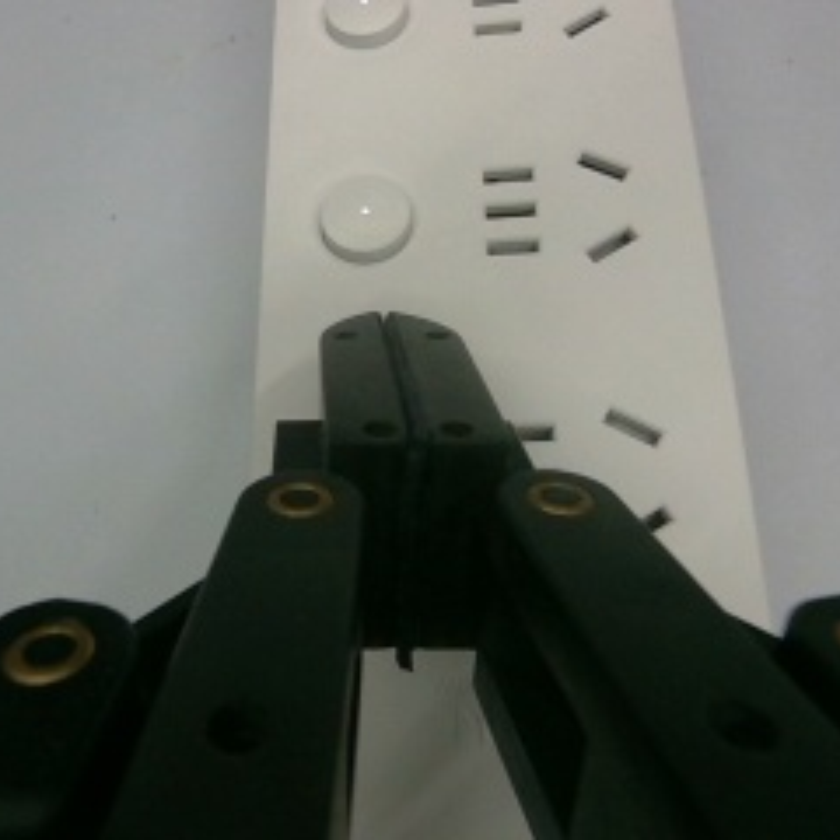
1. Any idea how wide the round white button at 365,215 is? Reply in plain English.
The estimated width of the round white button at 365,215 is 0.6 inches.
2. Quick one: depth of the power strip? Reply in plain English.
The power strip lies at roughly 4.9 inches from the camera.
